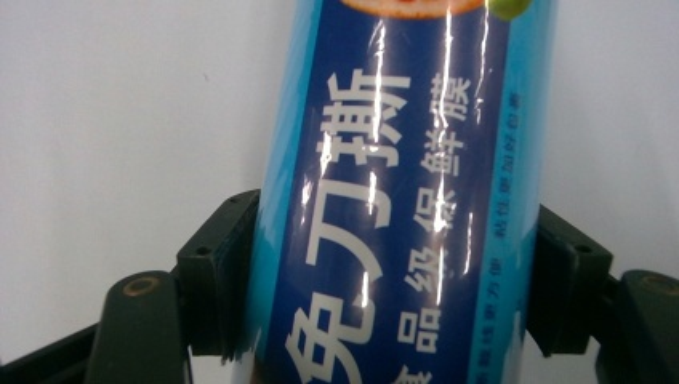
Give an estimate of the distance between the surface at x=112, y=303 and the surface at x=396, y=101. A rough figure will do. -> Roughly 6 cm
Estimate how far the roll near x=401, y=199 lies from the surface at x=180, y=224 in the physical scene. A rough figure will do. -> Roughly 9 cm
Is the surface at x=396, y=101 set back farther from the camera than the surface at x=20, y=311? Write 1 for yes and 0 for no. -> 0
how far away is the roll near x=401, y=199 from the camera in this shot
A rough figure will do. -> Roughly 6 cm
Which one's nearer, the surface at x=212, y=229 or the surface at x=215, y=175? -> The surface at x=212, y=229
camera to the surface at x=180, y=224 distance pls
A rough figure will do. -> Roughly 12 cm
